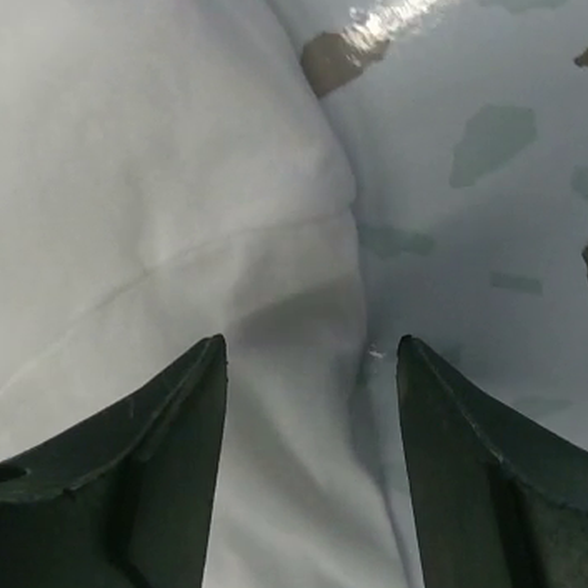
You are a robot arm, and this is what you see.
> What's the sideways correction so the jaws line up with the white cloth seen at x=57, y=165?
left by 63 mm
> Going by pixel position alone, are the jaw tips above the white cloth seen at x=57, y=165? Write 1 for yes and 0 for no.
0
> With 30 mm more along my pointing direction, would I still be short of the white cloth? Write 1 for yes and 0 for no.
1
